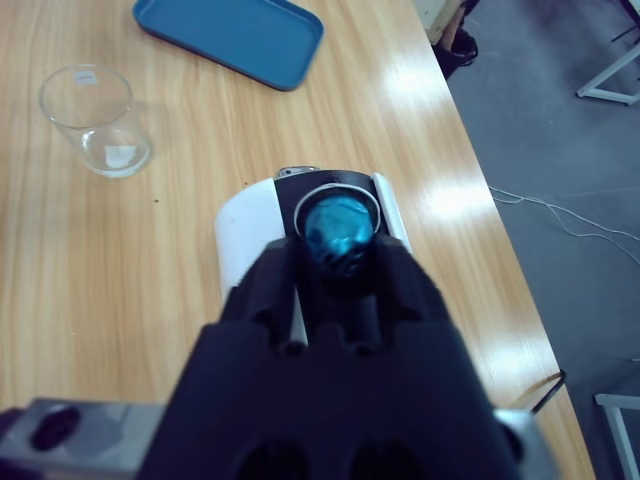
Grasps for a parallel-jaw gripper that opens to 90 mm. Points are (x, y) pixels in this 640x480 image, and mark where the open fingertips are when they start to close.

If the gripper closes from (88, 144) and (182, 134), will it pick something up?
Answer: No

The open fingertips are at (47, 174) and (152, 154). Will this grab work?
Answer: No

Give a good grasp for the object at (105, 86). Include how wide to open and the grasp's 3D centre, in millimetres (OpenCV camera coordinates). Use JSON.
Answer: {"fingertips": [[49, 134], [145, 104]], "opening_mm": 90, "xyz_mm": [-224, -133, 286]}

